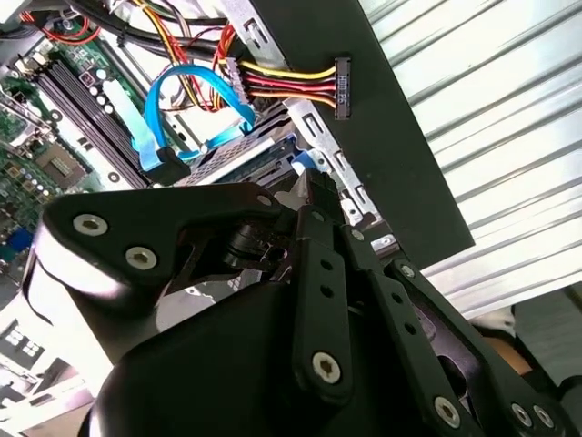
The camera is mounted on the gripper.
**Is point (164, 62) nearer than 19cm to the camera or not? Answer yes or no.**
no

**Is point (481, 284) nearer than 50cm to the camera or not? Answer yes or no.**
yes

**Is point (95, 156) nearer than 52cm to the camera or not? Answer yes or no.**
yes

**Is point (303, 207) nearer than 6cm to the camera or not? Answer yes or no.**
no

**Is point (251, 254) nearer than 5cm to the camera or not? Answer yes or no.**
no

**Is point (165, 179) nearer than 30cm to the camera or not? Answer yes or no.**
yes

